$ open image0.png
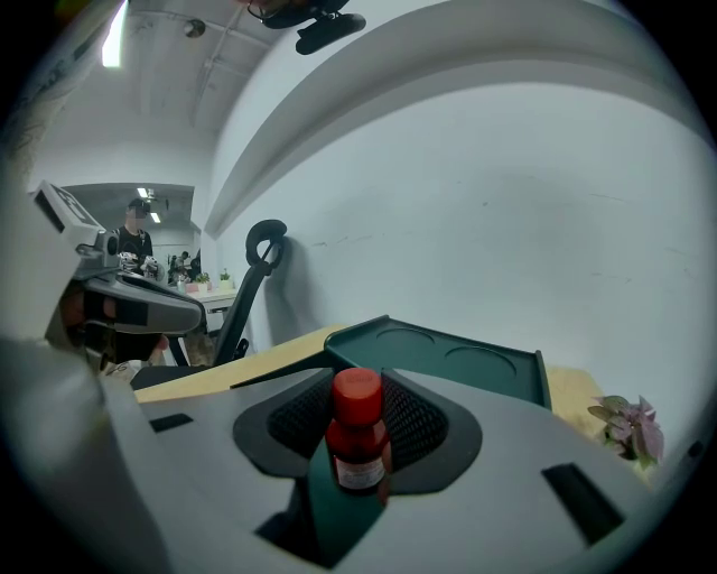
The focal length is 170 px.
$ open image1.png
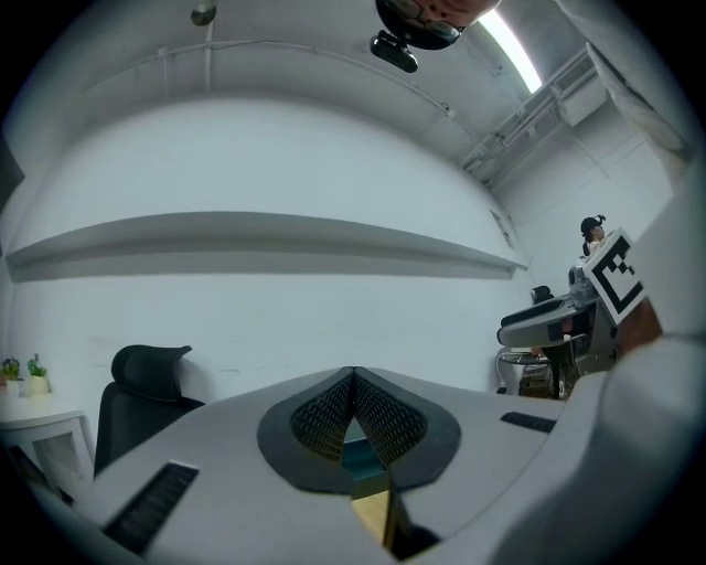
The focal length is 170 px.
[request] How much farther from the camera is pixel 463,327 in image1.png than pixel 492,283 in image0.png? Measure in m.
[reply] 0.671 m
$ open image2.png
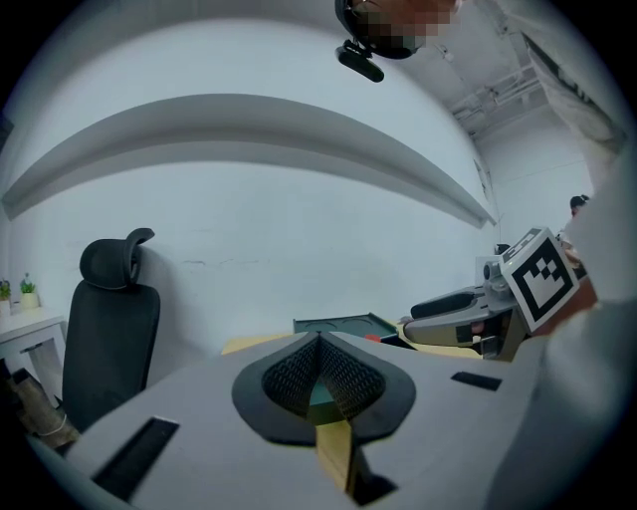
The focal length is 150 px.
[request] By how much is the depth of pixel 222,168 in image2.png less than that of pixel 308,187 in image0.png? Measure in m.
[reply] 0.125 m
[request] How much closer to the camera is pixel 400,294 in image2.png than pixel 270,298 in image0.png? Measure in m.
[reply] 0.134 m
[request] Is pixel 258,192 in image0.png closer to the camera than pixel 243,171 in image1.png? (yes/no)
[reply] no
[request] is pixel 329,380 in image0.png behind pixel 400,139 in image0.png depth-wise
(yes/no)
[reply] no
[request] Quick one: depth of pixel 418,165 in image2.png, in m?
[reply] about 0.669 m
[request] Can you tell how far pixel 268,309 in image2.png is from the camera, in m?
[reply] about 0.459 m
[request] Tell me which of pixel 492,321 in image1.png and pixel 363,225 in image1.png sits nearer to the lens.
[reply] pixel 363,225 in image1.png
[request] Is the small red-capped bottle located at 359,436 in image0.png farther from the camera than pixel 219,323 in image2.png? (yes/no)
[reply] no
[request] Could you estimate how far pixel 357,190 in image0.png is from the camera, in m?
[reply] about 0.421 m
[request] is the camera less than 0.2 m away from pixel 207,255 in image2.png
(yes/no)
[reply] no
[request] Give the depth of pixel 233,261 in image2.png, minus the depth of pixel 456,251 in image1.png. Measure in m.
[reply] -0.598 m
